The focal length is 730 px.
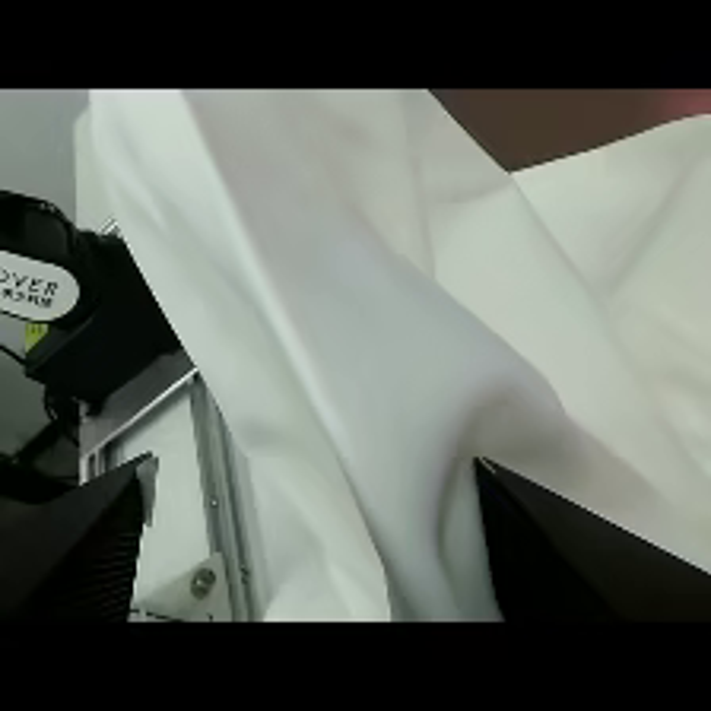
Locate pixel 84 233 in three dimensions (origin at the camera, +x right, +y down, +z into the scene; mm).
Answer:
(-184, -131, 597)

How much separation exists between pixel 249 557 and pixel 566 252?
28.4cm

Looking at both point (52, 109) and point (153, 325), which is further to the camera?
point (52, 109)

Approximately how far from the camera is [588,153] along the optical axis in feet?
1.461

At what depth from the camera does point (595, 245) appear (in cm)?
41.7

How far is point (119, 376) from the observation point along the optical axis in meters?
0.652

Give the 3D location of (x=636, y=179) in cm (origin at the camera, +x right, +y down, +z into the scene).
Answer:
(18.7, -12.2, 41.6)

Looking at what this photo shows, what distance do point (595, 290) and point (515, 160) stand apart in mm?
125

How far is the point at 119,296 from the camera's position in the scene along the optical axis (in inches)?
23.95

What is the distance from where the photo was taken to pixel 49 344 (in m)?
0.612

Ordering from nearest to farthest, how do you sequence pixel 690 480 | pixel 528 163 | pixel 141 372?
1. pixel 690 480
2. pixel 528 163
3. pixel 141 372

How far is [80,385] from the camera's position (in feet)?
2.125

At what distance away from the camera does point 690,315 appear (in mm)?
363

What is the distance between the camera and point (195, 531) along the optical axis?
54.3 centimetres

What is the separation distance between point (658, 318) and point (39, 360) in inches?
18.54

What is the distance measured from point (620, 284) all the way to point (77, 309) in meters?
0.402

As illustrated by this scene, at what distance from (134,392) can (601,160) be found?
16.43 inches

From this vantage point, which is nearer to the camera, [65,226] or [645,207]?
[645,207]

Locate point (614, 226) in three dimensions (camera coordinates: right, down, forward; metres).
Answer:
(0.173, -0.094, 0.413)

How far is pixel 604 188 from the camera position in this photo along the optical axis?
1.403ft

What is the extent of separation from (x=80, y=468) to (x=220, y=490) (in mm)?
187

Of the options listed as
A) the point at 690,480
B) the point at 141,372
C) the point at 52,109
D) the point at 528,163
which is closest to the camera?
the point at 690,480

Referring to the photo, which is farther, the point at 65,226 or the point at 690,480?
the point at 65,226
